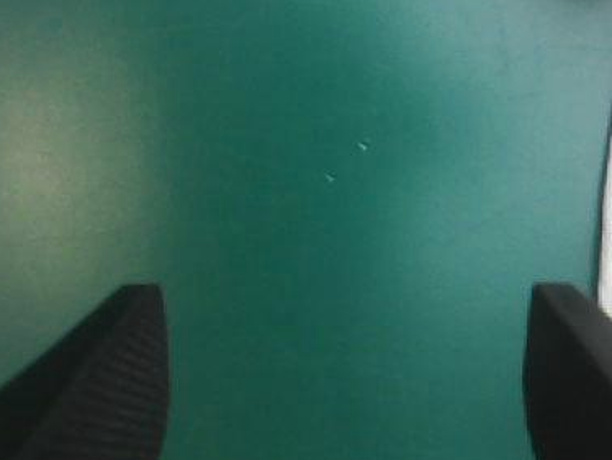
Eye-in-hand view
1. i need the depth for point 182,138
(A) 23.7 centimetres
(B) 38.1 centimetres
A
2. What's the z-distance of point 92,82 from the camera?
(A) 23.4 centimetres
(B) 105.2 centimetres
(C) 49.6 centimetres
A
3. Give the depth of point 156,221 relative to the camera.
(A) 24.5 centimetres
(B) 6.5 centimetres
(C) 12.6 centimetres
A
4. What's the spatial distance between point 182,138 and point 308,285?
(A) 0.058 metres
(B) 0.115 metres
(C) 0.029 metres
A
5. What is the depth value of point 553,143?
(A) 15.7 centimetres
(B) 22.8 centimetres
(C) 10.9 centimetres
B
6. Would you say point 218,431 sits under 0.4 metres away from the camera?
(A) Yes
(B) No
A
